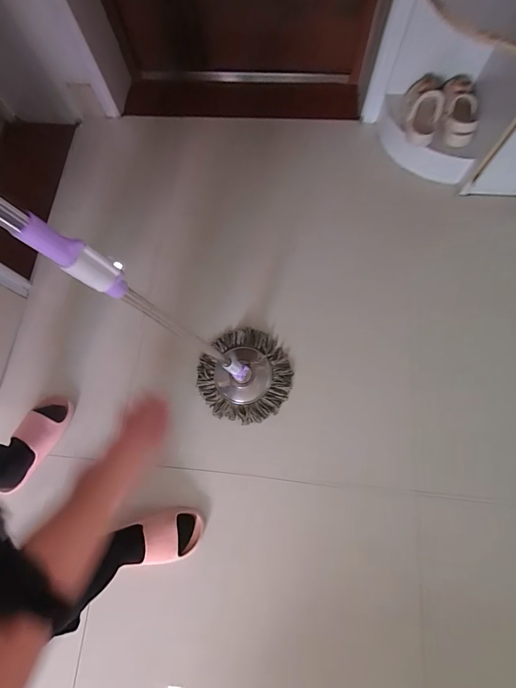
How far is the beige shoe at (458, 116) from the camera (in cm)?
100.8
